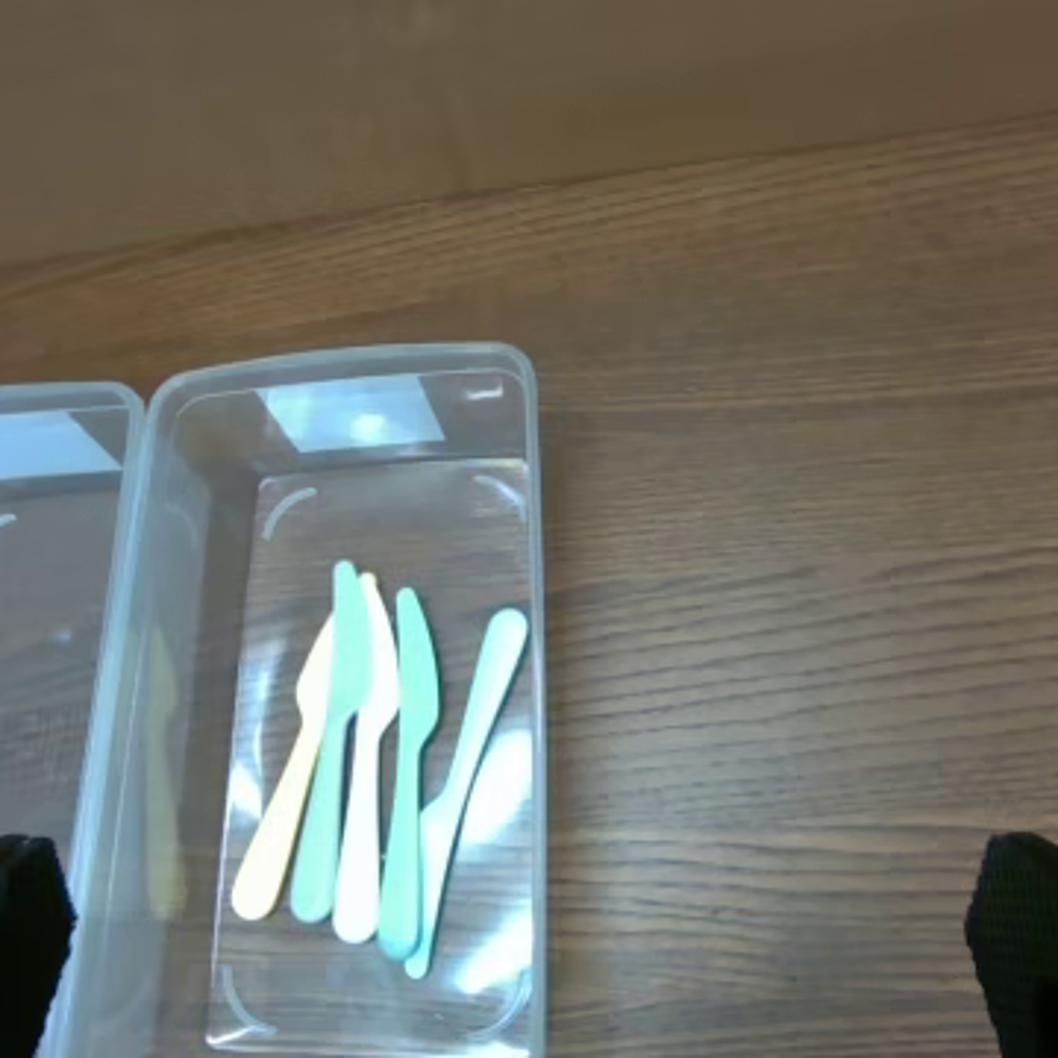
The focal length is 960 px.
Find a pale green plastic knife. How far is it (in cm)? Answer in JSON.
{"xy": [418, 709], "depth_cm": 47.0}
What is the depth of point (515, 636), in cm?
47.4
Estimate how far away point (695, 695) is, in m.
0.46
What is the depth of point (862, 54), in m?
0.49
